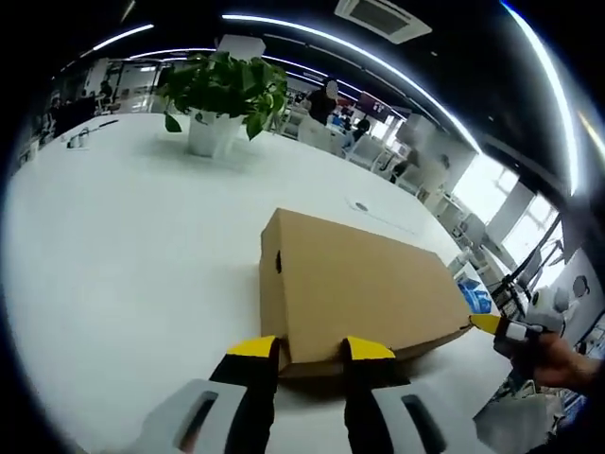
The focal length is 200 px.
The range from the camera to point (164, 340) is 13.8 centimetres.
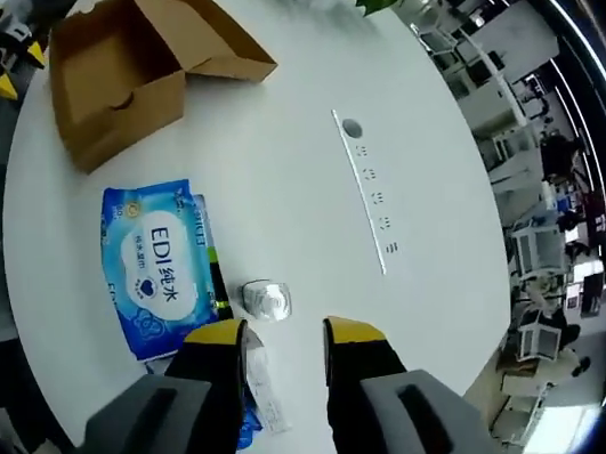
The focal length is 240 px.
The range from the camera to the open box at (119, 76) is 23.4 centimetres.
